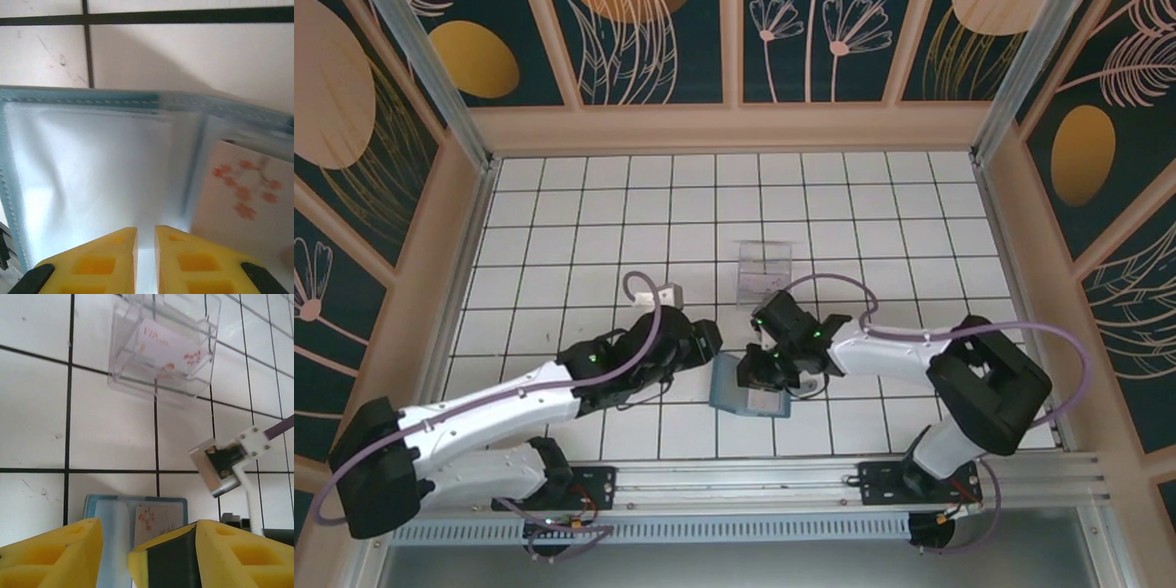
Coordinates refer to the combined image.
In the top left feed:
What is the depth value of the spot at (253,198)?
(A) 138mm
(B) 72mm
B
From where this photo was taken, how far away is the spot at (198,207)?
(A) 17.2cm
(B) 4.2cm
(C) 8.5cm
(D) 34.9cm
C
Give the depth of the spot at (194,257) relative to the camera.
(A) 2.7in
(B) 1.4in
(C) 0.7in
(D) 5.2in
A
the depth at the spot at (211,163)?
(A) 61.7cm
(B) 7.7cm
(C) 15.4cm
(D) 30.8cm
B
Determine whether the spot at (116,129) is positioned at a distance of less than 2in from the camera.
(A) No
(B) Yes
A
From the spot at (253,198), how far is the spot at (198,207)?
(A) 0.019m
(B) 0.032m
A
